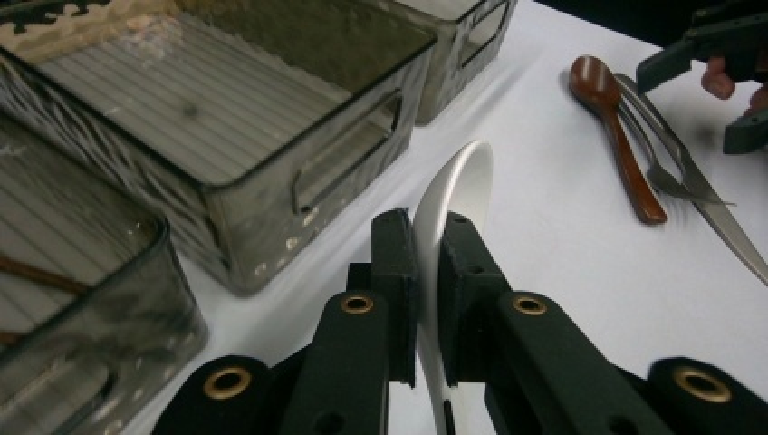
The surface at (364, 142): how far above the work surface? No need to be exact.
~37 mm
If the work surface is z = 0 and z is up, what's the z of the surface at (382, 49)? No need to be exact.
~52 mm
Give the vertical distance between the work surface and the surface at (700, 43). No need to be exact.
~67 mm
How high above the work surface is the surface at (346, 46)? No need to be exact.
~43 mm
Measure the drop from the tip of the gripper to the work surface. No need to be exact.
~84 mm
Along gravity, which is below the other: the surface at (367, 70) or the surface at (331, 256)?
the surface at (331, 256)
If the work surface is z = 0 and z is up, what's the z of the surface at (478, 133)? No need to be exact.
~0 mm
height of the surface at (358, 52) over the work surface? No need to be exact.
~43 mm
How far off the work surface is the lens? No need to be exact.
~176 mm
